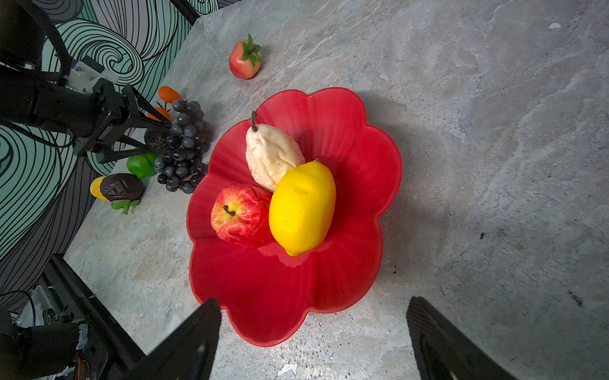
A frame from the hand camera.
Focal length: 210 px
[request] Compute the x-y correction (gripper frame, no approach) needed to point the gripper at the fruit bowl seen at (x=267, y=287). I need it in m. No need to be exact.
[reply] left: 0.05 meters, down: 0.10 meters
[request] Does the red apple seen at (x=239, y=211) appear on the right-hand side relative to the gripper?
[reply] no
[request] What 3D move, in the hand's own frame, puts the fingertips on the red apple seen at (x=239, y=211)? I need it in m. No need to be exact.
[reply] left: 0.07 meters, down: 0.03 meters, forward: 0.12 meters
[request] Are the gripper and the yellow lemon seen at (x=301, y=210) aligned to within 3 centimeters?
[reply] yes
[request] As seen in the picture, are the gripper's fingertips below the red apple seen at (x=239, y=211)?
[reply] yes
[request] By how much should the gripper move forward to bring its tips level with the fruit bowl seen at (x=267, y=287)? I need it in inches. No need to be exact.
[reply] approximately 4 inches
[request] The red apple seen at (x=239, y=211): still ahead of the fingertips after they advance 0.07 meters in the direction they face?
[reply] yes
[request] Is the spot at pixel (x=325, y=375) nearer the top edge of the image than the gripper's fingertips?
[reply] no
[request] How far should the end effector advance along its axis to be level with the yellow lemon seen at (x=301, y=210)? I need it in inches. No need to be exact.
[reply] approximately 4 inches
